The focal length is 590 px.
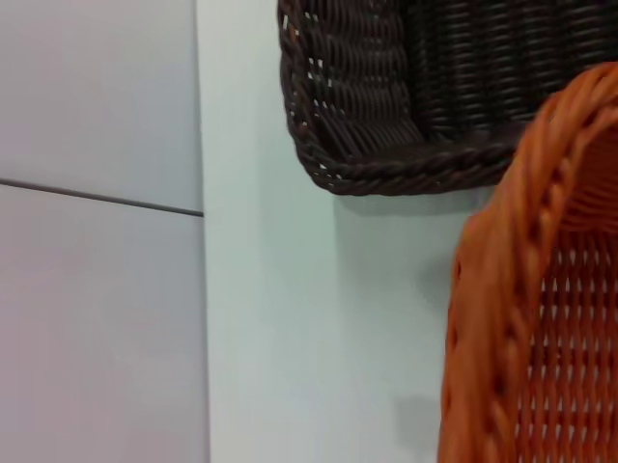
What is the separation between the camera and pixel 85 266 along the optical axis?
0.424 meters

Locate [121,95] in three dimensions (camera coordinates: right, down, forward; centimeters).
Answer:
(-14.8, -11.3, 48.3)

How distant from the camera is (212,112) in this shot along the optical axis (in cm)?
48.8

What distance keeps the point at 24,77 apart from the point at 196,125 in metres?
0.151

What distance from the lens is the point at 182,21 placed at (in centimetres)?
53.8

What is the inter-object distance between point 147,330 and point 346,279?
16.5 cm

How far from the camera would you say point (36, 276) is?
15.69 inches

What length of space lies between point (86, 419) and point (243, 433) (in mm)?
111

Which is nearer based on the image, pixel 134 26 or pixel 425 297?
pixel 425 297

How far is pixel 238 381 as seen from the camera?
17.50 inches

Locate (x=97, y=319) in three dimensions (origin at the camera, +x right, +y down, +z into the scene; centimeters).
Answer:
(-14.6, 6.1, 42.0)

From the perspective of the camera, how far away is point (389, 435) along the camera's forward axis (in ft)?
1.187

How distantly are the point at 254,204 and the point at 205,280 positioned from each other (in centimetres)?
9.0

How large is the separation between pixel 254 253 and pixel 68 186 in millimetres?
146

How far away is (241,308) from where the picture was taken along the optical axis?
1.476 ft

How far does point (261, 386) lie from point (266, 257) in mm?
94

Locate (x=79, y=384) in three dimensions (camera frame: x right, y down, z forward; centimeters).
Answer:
(-15.0, 10.2, 40.0)

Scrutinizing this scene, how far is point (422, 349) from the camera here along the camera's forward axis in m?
0.350

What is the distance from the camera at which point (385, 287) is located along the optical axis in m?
0.366
